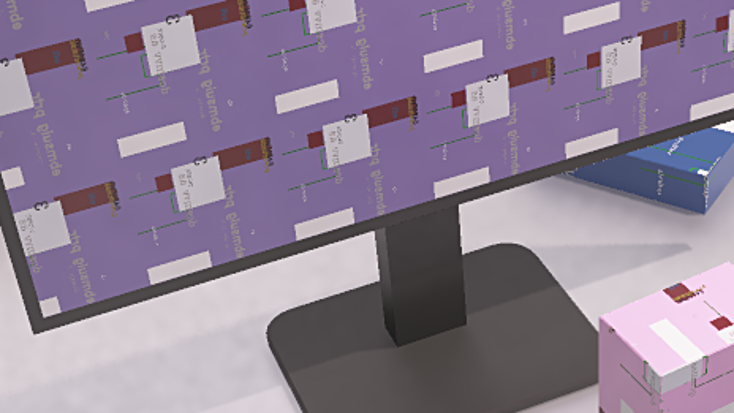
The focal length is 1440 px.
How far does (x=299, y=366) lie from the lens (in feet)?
3.408

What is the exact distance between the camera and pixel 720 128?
1.181 meters

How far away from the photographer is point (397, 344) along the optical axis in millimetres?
1043

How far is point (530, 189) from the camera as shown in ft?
3.948

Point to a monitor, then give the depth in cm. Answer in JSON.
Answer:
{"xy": [340, 51], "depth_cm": 88.1}

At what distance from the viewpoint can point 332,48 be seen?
87.7cm

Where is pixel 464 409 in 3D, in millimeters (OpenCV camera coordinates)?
(67, 139, 988)

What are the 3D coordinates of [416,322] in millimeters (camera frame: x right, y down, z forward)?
(36, 83, 1038)

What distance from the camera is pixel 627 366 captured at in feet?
2.656

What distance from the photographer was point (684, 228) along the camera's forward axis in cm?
114.1

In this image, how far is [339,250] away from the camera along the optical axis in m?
1.160
